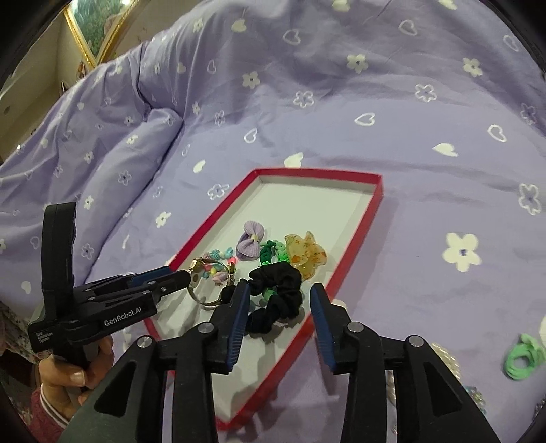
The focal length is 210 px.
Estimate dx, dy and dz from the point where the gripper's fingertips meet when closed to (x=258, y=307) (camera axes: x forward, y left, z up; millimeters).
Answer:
(55, 19, -31)

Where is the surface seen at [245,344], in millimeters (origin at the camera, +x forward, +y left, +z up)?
(176, 30, -103)

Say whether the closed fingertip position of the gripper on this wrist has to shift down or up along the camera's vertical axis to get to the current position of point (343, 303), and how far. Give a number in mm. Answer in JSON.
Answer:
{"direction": "down", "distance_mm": 23}

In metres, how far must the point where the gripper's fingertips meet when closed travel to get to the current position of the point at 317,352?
0.07

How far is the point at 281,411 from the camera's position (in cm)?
12.2

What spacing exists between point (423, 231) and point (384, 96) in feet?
0.92

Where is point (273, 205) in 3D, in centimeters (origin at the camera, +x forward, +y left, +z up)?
(29.6, 0.6, 4.1)

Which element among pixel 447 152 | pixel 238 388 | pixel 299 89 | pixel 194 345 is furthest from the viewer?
pixel 299 89

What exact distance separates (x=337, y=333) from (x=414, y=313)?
0.343 feet

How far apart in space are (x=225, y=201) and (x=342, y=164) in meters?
0.18

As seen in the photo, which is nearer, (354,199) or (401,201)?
(401,201)

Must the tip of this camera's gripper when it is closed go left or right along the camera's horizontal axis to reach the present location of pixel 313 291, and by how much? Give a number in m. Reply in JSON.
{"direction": "right", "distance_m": 0.020}

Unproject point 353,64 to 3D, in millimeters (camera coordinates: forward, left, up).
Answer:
(286, -145, 327)

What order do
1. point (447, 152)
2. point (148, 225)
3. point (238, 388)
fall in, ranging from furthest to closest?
point (148, 225) > point (447, 152) > point (238, 388)

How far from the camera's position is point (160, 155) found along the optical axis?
582 millimetres

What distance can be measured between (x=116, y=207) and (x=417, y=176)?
0.70 m

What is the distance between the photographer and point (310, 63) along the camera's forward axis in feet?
1.04

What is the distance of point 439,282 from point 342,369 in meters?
0.14

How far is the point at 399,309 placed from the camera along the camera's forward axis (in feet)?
0.47

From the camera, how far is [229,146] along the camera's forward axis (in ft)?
1.45

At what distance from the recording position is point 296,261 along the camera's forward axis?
0.610 feet

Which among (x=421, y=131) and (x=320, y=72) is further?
(x=320, y=72)

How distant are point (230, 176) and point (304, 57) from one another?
296mm

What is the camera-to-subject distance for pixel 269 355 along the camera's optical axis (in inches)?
6.33

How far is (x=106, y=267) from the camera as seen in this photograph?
0.39 meters

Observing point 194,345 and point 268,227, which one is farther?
point 268,227

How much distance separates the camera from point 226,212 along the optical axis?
318mm
